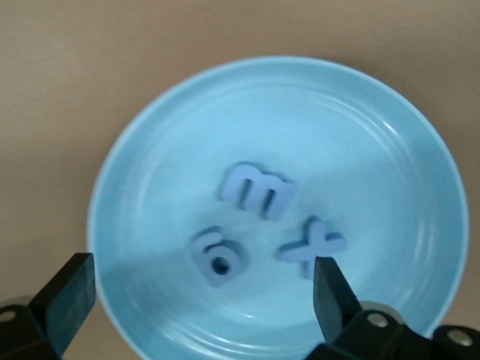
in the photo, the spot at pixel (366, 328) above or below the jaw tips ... below
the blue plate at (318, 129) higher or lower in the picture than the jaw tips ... higher
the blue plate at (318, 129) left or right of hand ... right
